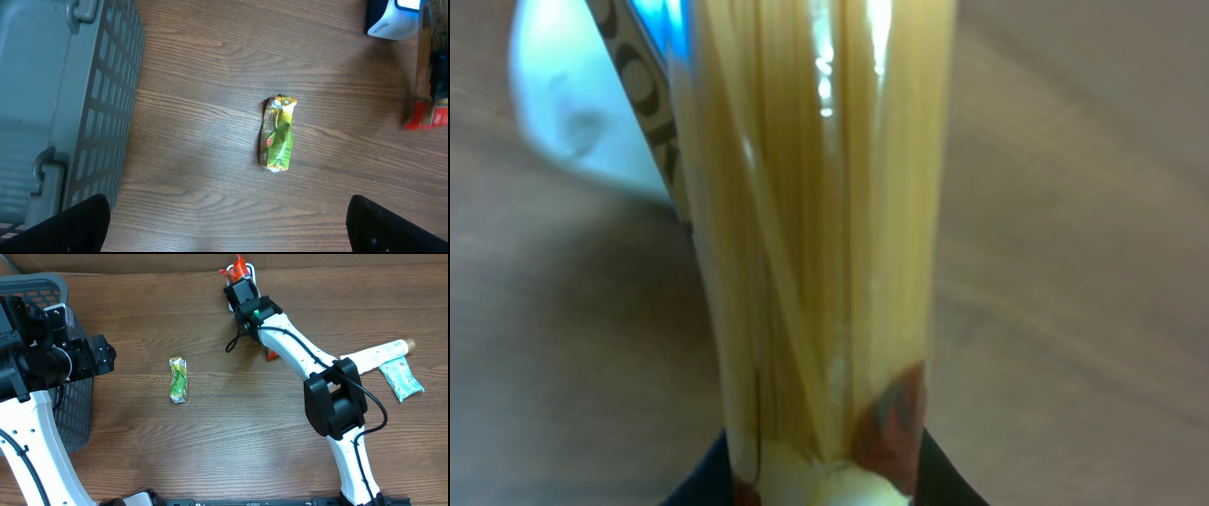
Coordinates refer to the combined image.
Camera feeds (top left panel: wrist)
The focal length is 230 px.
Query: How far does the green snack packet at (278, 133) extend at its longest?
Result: 13.9 cm.
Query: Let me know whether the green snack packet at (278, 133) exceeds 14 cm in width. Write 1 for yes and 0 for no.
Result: 0
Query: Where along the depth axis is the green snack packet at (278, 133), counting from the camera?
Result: 39.2 cm.
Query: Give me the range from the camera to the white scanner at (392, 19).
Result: 41.9 cm.
